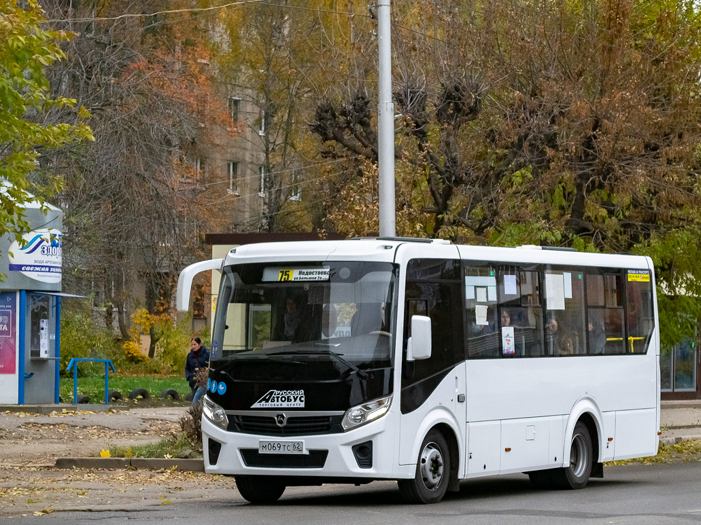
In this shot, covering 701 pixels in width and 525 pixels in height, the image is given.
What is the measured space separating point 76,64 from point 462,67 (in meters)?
24.6

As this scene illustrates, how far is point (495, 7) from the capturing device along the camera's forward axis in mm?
21997

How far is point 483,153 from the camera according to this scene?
2271 centimetres

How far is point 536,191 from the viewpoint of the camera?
69.7 ft

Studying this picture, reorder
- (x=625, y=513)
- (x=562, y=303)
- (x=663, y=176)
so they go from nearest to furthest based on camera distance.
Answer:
(x=625, y=513)
(x=562, y=303)
(x=663, y=176)

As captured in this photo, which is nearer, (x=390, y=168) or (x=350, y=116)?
(x=390, y=168)

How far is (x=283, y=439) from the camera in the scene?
522 inches

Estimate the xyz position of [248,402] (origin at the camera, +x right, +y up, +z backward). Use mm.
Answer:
(-1015, -1395, -13523)

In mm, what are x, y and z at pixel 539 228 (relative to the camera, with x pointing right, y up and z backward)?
(2909, 523, -20777)

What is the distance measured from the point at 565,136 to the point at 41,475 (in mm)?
9527

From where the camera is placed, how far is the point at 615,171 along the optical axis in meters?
20.6

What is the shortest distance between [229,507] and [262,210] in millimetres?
43144

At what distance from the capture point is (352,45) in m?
22.7

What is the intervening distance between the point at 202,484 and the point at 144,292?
34617 mm

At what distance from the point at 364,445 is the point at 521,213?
8.71 metres

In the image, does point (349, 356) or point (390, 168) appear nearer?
point (349, 356)

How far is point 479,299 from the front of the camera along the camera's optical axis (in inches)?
580

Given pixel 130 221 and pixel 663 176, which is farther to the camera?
pixel 130 221

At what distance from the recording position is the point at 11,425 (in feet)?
75.3

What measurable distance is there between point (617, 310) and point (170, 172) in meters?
27.8

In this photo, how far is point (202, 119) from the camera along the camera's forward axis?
156 ft

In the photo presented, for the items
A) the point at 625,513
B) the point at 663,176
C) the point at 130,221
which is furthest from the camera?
the point at 130,221

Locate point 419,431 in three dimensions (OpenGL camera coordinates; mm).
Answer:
(686, -1675, -13399)
